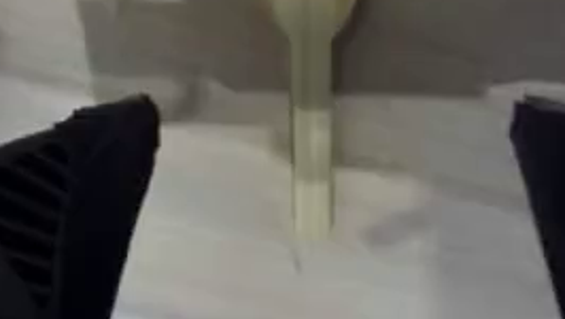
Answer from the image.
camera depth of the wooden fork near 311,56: 21.0 centimeters
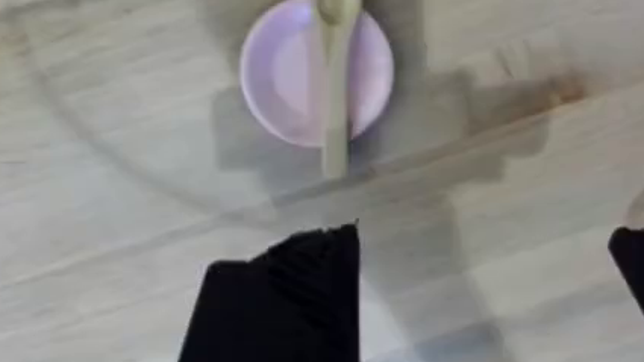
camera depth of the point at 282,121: 29.5 centimeters
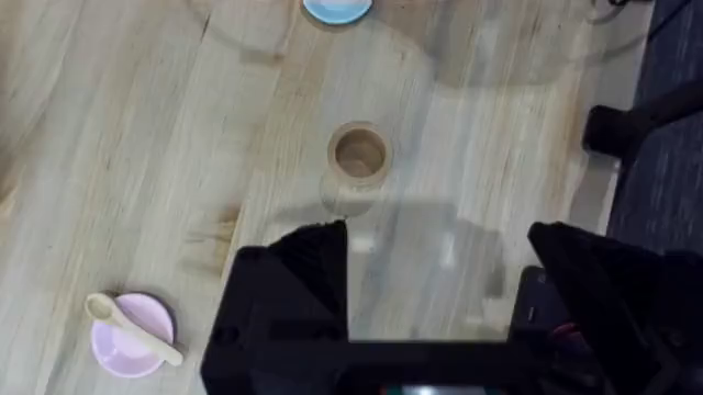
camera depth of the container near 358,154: 37.3 centimeters
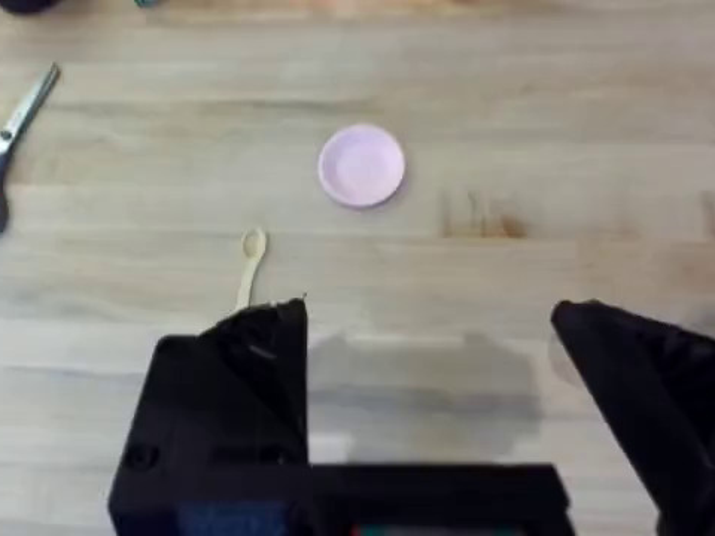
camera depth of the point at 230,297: 48.6 centimeters
